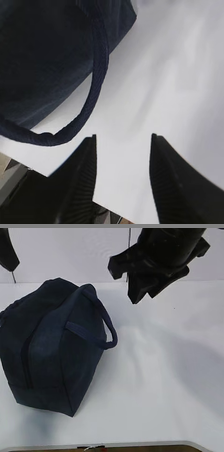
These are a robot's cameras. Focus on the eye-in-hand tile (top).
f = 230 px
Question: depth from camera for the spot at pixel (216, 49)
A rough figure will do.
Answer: 0.34 metres.

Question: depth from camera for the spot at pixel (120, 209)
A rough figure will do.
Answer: 0.36 metres.

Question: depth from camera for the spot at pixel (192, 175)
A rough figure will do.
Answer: 0.08 metres.

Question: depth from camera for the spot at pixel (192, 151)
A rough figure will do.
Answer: 0.35 metres.

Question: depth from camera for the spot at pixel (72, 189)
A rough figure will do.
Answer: 0.07 metres.

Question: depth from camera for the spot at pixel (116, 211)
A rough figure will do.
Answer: 0.36 metres.

